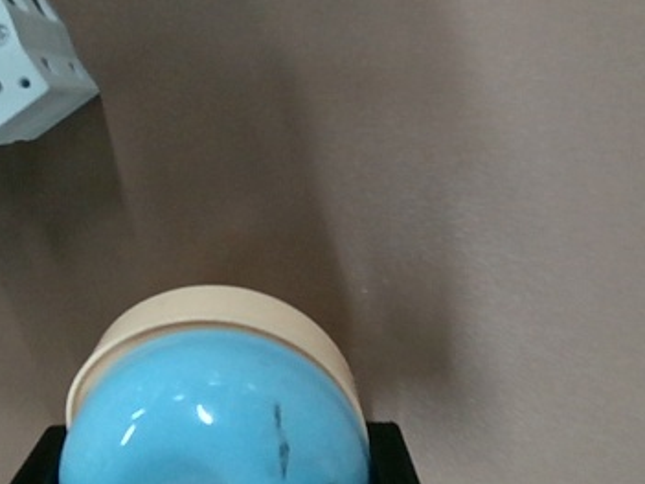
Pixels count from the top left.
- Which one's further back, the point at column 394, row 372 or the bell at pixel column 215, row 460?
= point at column 394, row 372
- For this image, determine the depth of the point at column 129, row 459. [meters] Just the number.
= 0.119
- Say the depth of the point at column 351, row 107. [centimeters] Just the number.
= 15.9
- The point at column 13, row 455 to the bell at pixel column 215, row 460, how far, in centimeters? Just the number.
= 8.0
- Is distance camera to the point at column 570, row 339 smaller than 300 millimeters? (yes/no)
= Yes.
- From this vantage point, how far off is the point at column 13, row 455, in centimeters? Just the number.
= 17.1
